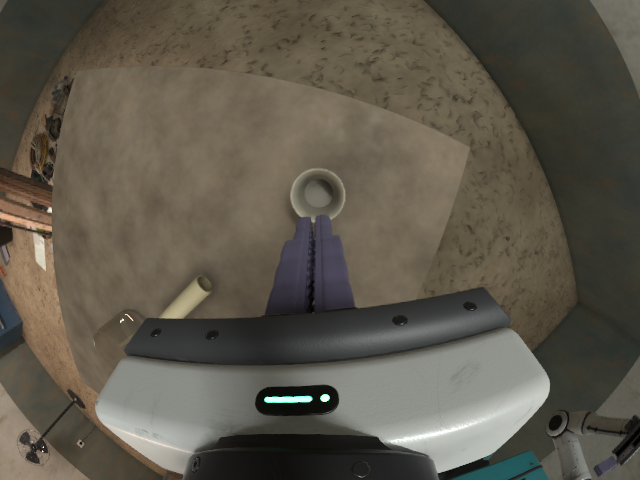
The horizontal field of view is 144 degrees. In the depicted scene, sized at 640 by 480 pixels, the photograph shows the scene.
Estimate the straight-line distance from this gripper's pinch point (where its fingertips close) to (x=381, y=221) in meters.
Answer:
0.13

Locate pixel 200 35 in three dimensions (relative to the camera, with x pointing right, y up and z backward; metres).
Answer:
(-0.604, 1.034, -0.891)

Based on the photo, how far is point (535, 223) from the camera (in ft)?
3.57

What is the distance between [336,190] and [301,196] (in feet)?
0.13

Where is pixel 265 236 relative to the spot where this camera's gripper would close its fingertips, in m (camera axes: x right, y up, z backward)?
(-0.065, -0.004, -0.107)

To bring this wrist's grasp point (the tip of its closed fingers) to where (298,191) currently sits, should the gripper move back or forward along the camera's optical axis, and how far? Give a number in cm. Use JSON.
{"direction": "forward", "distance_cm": 6.4}

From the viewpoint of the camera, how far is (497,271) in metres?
1.15

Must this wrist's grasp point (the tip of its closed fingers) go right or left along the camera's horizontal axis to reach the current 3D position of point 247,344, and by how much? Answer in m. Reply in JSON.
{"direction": "left", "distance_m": 0.017}

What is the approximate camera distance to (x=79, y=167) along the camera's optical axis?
11.48 inches

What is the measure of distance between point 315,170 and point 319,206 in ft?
0.21

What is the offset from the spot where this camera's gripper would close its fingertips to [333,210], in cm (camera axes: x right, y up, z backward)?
(1.8, 2.3, -6.1)

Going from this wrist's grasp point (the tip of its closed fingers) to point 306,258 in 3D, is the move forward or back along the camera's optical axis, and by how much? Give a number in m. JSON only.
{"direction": "back", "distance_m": 0.070}

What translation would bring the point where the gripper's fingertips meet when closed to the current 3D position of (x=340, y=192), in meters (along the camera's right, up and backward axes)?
(0.025, 0.041, -0.054)

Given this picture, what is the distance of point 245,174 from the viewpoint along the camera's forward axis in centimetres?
29.8

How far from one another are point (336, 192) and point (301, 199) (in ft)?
0.13

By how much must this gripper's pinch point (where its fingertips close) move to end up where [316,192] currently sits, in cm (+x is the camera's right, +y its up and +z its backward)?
(0.0, 4.8, -9.3)

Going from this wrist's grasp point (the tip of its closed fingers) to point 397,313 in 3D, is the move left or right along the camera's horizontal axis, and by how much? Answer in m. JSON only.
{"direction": "right", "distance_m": 0.028}

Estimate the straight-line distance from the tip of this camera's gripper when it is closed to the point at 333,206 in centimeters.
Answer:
7.9

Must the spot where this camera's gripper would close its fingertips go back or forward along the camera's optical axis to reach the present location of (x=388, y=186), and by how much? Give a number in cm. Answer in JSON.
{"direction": "forward", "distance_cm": 9.1}

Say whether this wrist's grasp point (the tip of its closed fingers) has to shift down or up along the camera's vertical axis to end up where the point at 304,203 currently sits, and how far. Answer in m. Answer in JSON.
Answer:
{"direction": "up", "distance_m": 0.033}
